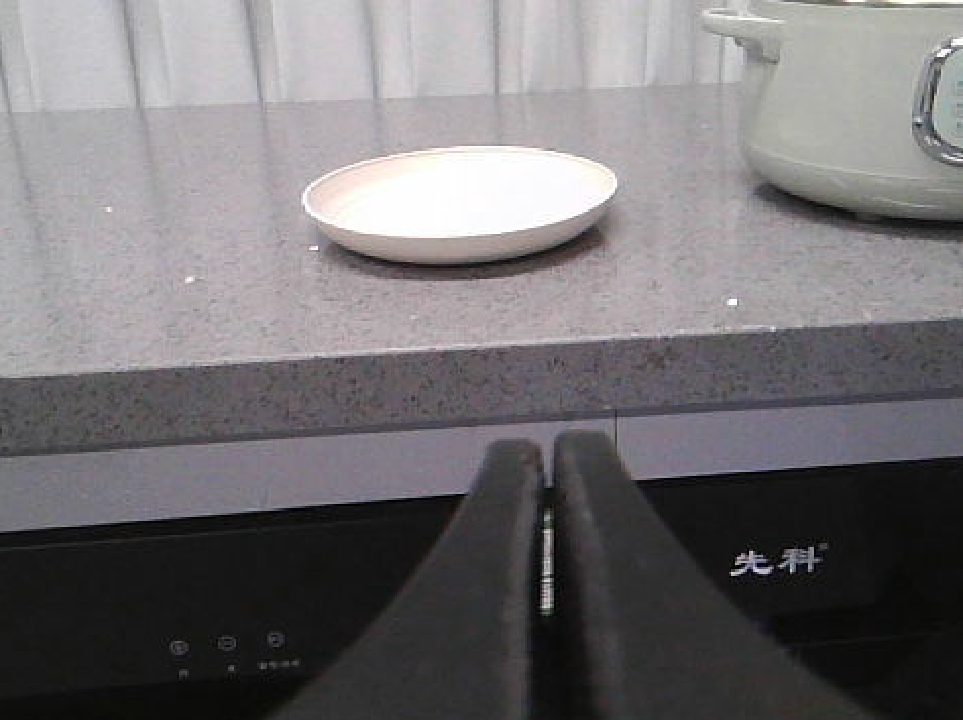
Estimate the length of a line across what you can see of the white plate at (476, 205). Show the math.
True span ~ 18.3 cm
Endpoints: (304, 205), (607, 205)
Span in pixels = 607 - 304 = 303 px
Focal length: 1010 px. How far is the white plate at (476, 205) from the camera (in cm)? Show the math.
Distance = focal length * true span / span in pixels = 1010 * 18.3 / 303 = 61.0 cm
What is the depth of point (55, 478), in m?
0.489
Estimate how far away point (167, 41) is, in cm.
104.3
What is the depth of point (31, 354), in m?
0.486
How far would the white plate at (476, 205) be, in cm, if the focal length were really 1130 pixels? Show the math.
Distance = focal length * true span / span in pixels = 1130 * 18.3 / 303 = 68.2 cm
